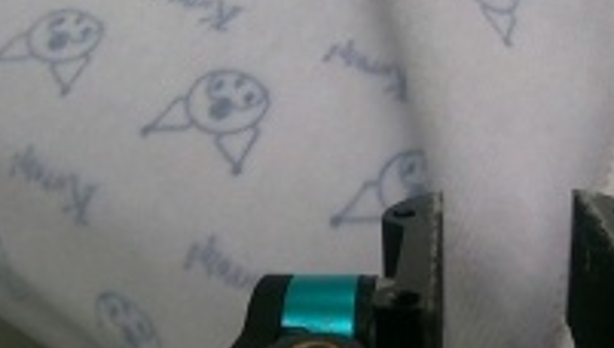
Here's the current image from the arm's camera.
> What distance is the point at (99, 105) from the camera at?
161 mm
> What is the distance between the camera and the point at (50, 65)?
176 mm
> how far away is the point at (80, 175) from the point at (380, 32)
70 mm
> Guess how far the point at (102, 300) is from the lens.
148 mm
